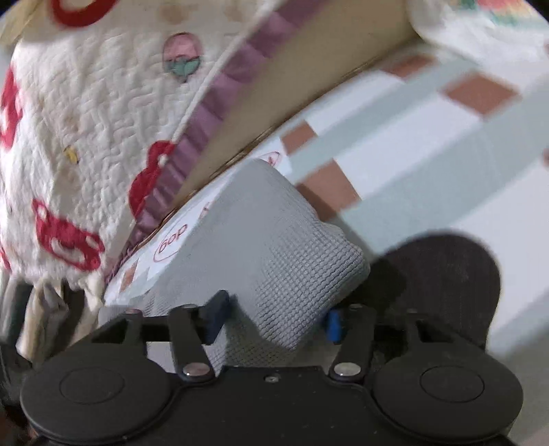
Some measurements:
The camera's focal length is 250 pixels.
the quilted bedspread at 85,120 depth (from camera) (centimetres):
32.7
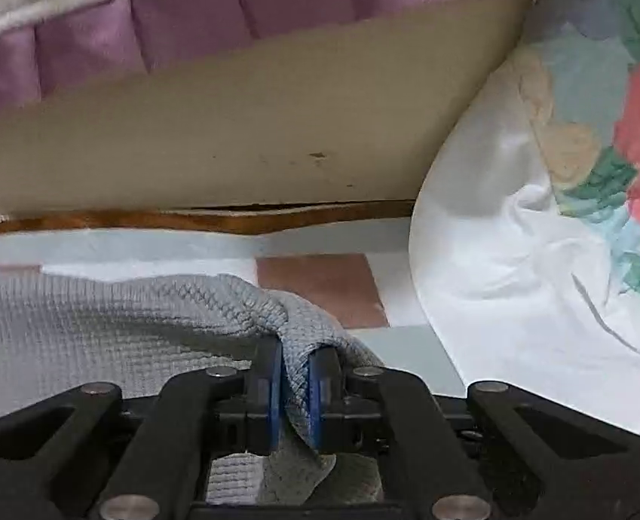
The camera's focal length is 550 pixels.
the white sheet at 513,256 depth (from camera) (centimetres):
34.2
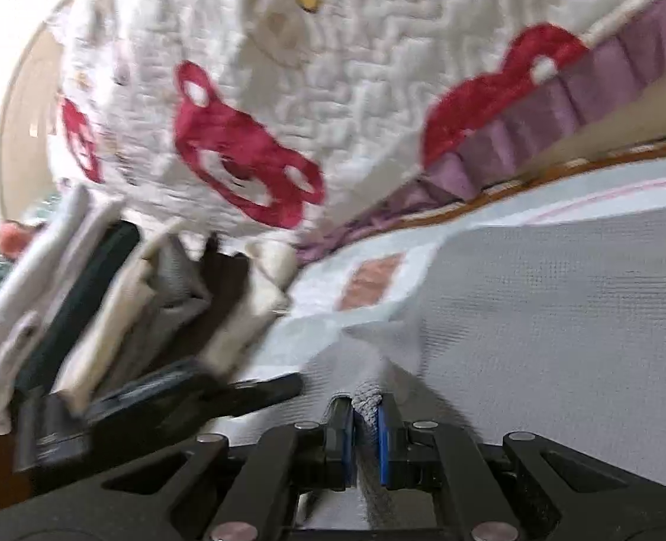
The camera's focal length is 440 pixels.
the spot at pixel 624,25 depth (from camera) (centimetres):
20.8
